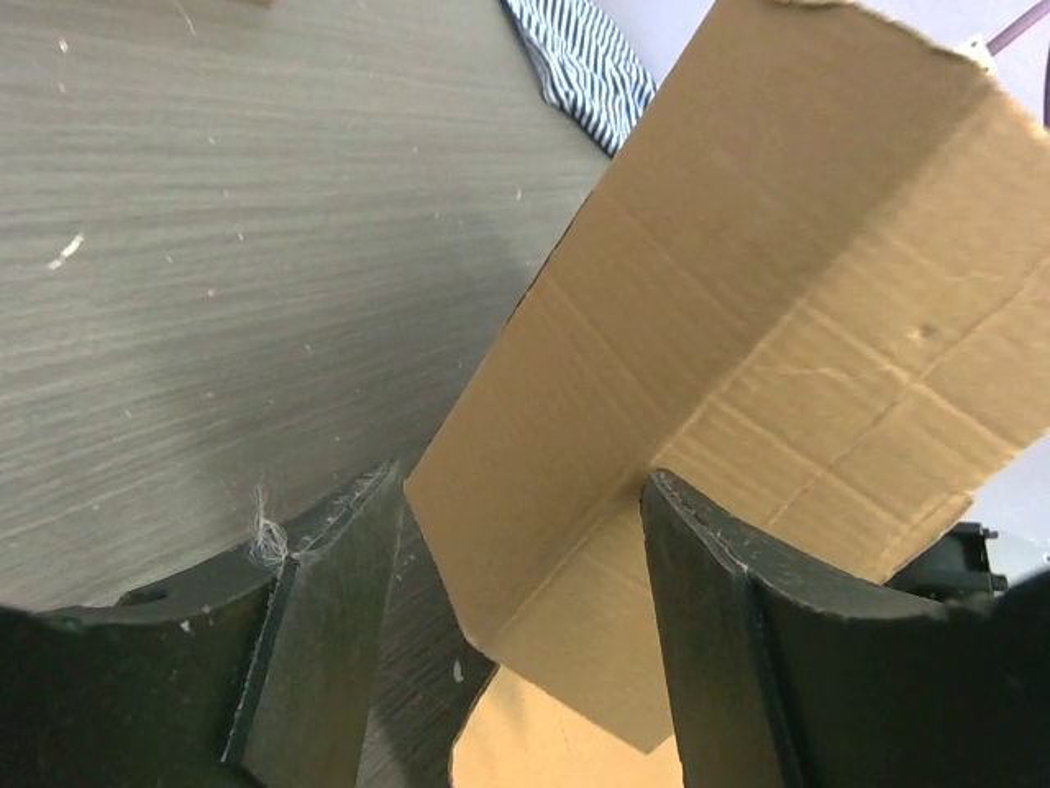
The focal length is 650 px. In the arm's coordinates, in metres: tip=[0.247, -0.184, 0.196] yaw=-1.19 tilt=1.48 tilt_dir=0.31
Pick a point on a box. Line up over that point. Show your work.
Box: pixel (789, 311)
Spot straight below the gripper: (239, 619)
Offset right in the image ≈ 0.025 m
Offset up in the image ≈ 0.022 m
Image right, in the arm's axes = (cos(yaw), sin(yaw)) = (cos(-1.19), sin(-1.19)) = (0.372, -0.928)
Image up, in the arm's axes = (-sin(yaw), cos(yaw)) = (0.928, 0.372)
Move = offset right * image right + offset up * image up = 0.025 * (0.372, -0.928) + 0.022 * (0.928, 0.372) = (0.030, -0.015) m
Goal = tip + move = (0.247, -0.184) + (0.030, -0.015) = (0.277, -0.199) m
Distance to move = sqrt(0.030^2 + (-0.015)^2) = 0.034 m
Lined up before the move (within 0.02 m)? 0.034 >= 0.02, so no
